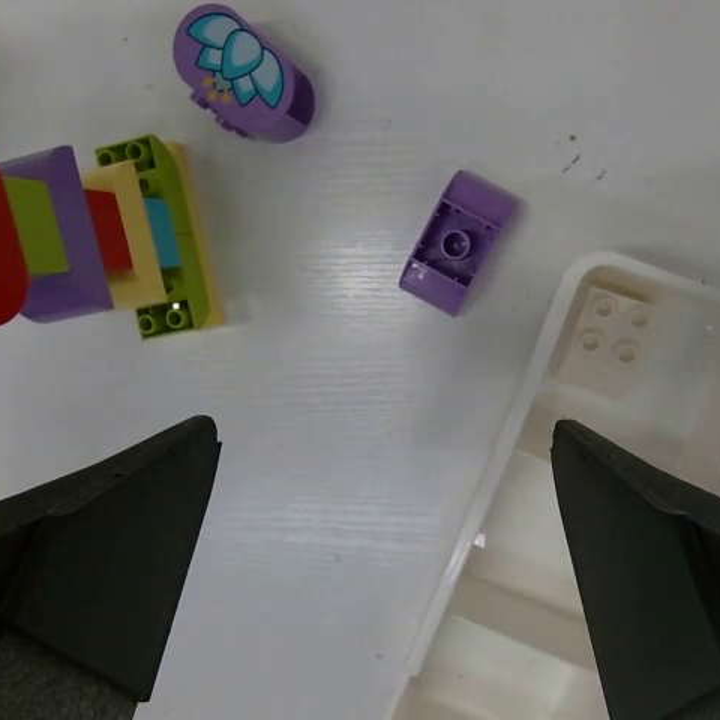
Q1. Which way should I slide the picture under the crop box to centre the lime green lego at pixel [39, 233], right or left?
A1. Right.

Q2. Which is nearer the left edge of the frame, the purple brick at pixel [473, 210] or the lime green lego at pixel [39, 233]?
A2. The lime green lego.

